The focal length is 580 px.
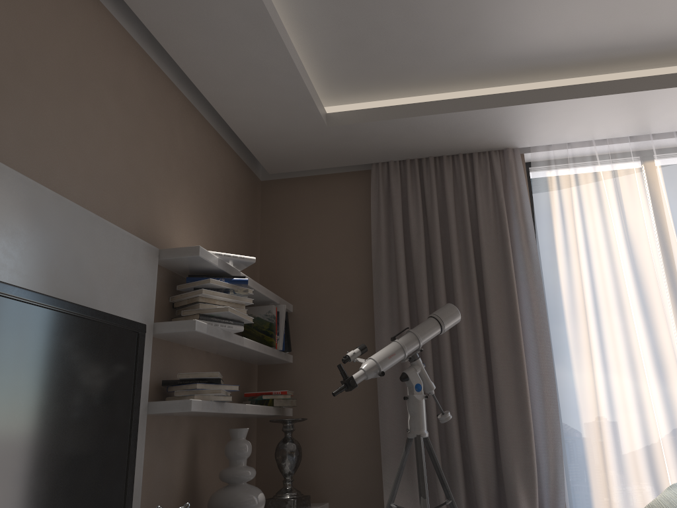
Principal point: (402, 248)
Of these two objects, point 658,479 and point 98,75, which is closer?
point 98,75

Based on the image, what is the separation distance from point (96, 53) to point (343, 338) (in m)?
2.12

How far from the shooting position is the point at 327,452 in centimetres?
351

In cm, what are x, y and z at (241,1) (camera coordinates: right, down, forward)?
(-67, -102, 241)

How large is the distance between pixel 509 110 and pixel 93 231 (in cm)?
227

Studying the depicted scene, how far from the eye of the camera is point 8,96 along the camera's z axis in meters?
1.83

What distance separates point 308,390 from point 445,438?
0.91 m

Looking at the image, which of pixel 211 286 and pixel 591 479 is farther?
pixel 591 479

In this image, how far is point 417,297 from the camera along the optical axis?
141 inches

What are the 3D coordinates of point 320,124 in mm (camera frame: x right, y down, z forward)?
(-479, -725, 3395)

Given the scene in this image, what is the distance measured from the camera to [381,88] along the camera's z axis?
3397 mm

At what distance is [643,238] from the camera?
354 cm

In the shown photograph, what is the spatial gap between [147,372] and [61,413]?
0.71 metres

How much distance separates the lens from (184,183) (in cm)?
295

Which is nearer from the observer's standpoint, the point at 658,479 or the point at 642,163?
the point at 658,479

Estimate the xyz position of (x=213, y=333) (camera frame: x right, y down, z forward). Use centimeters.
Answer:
(-85, 38, 260)

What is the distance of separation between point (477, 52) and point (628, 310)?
5.65 feet

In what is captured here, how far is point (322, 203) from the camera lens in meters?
3.99

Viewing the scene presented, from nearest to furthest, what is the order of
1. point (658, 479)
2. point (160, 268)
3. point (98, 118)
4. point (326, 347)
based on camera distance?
1. point (98, 118)
2. point (160, 268)
3. point (658, 479)
4. point (326, 347)

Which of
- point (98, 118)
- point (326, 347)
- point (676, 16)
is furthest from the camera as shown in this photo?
point (326, 347)

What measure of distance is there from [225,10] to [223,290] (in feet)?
4.03

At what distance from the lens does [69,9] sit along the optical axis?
216 cm

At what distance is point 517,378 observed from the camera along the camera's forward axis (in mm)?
3303
